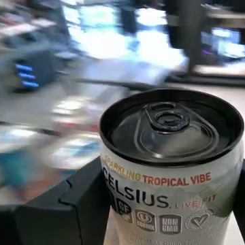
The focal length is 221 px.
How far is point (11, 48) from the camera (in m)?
2.71
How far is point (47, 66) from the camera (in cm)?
312.9
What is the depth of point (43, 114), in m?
2.43
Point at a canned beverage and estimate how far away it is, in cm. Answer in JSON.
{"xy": [170, 171], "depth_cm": 6.6}
